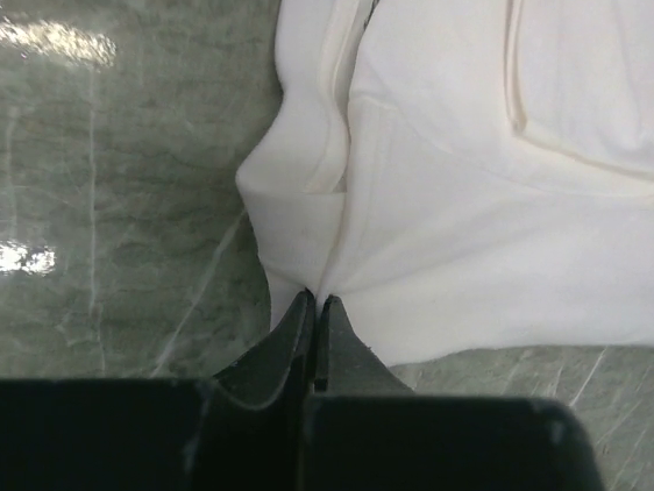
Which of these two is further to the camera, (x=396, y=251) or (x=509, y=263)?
(x=509, y=263)

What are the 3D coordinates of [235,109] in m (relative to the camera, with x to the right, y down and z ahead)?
(-0.034, -0.051, 0.172)

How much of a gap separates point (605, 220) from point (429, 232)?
123mm

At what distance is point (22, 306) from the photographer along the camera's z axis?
0.155m

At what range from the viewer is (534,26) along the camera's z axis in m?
0.210

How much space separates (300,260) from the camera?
0.569 ft

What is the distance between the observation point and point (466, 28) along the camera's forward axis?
19.7 centimetres

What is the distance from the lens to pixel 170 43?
0.157m

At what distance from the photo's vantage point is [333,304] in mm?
132

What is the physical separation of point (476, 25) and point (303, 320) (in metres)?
0.159

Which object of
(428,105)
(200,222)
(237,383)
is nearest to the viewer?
(237,383)

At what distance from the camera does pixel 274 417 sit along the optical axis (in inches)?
2.03

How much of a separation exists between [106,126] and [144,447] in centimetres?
14.7

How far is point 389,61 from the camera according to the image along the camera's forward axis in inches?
7.35

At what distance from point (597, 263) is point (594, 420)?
0.161m

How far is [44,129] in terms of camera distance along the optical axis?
0.147 m

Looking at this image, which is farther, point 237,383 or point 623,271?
point 623,271

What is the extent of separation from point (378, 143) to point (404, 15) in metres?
0.054

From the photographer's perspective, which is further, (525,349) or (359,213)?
(525,349)

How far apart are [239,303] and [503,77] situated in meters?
0.157

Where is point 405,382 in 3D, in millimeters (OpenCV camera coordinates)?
(42, 73, 242)

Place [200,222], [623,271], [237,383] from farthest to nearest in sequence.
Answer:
1. [623,271]
2. [200,222]
3. [237,383]

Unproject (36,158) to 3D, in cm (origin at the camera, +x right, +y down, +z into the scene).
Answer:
(-9.3, -2.8, 14.7)
